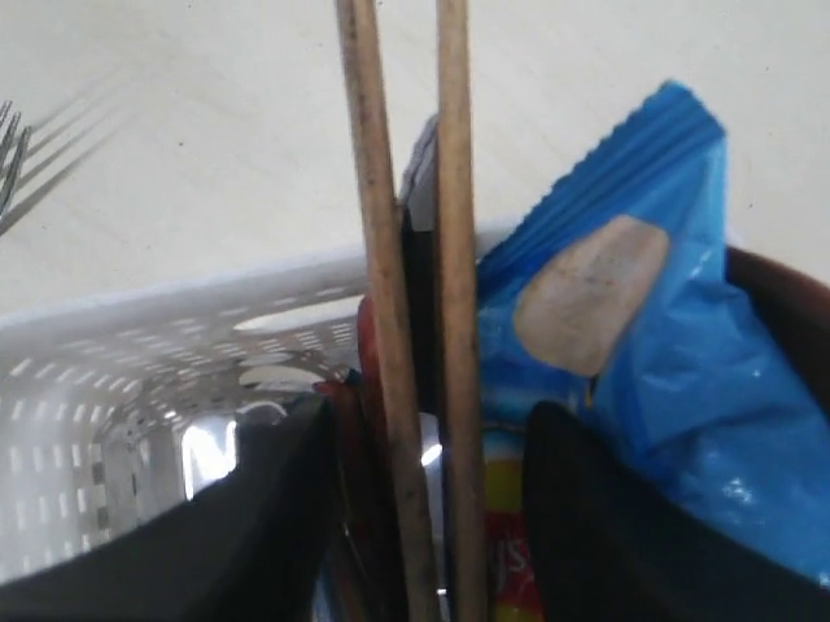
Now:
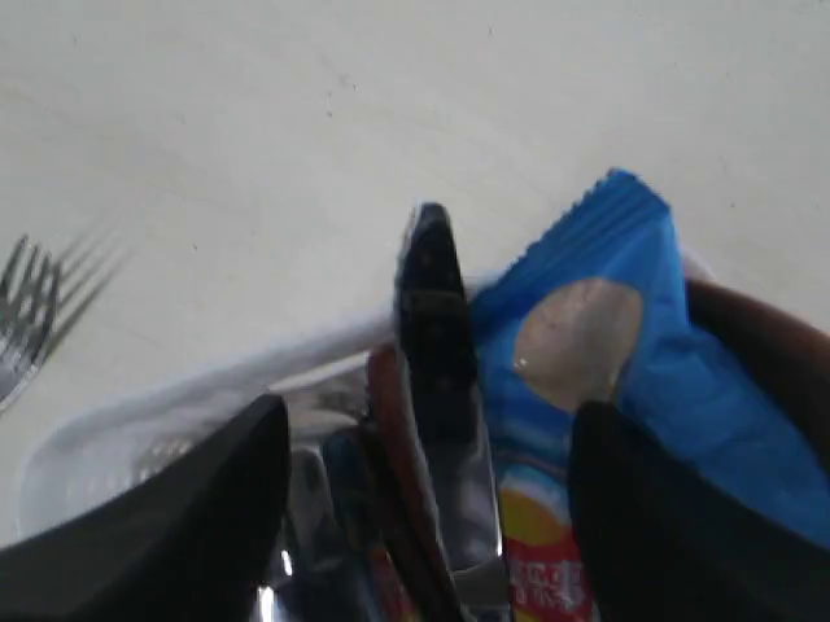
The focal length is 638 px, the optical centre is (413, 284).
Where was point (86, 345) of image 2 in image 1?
[43, 230]
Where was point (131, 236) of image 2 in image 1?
[115, 119]
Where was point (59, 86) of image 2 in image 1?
out of view
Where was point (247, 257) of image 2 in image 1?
[241, 166]
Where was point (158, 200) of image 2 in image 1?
[152, 84]
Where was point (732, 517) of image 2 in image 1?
on the gripper
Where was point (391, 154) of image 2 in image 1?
[419, 83]
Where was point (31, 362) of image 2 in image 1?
out of view
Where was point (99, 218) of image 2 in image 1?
[82, 92]
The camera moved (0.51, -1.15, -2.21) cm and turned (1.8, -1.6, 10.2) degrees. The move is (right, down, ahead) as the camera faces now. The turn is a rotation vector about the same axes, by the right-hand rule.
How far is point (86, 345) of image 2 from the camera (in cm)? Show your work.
Match in image 1: (43, 230)
Lens distortion: small
With the camera's turn undone = (43, 230) rotated by (-1.8, 1.6, -10.2) degrees = (65, 314)
Parallax in y = 314 - 345 = -31 px
Pixels from centre = 314 - 284 = 30 px
Depth = (focal length * move down - pixels from centre * move ahead) / parallax = (638 * (-1.15) - 30 * (-2.21)) / (-31) = (-733.7 - (-66.3)) / (-31) = -667.4 / (-31) = 21.5 cm
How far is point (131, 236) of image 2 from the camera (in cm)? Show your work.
Match in image 1: (115, 119)
Lens distortion: small
With the camera's turn undone = (115, 119) rotated by (-1.8, 1.6, -10.2) degrees = (116, 195)
Parallax in y = 195 - 236 = -41 px
Pixels from centre = 195 - 284 = -89 px
Depth = (focal length * move down - pixels from centre * move ahead) / parallax = (638 * (-1.15) - (-89) * (-2.21)) / (-41) = (-733.7 - 196.69) / (-41) = -930.39 / (-41) = 22.7 cm
